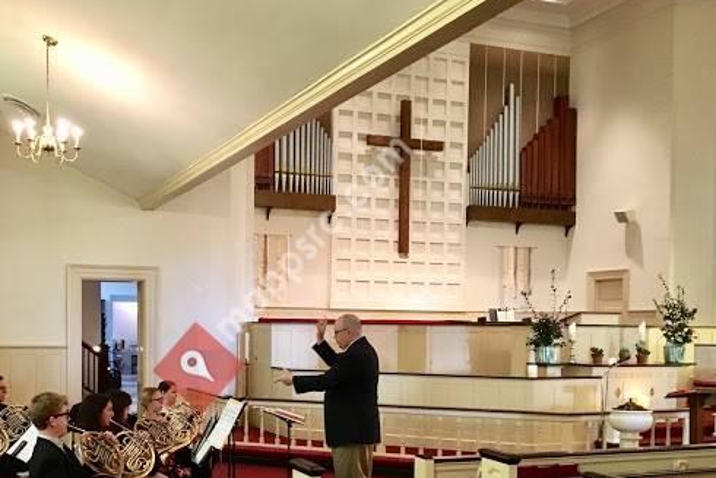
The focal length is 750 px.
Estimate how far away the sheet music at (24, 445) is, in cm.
424.2
